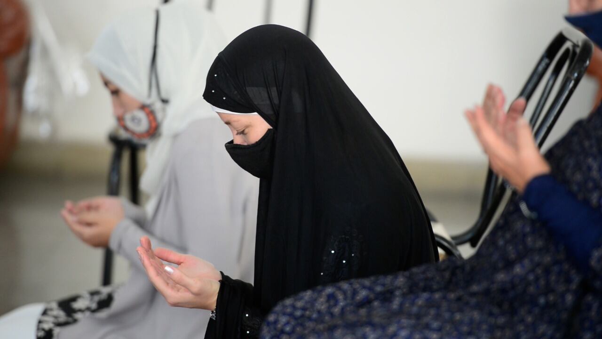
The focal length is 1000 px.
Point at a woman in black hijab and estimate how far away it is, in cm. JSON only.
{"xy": [302, 184], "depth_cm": 160.2}
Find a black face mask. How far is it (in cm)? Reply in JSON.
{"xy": [255, 155], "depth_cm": 166.7}
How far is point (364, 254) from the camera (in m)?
1.62
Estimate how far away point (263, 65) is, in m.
1.58
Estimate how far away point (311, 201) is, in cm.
161.1
